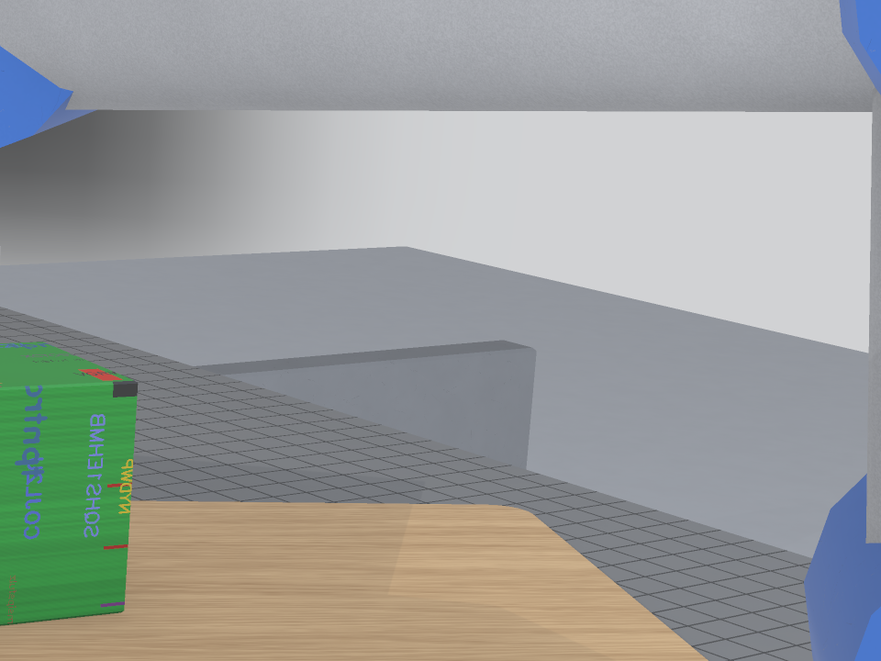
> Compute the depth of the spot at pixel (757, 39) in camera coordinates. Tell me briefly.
The spot at pixel (757, 39) is at a depth of 19.1 inches.
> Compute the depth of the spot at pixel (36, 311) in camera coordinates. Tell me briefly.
The spot at pixel (36, 311) is at a depth of 220.5 inches.
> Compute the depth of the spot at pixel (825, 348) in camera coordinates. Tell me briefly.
The spot at pixel (825, 348) is at a depth of 234.8 inches.
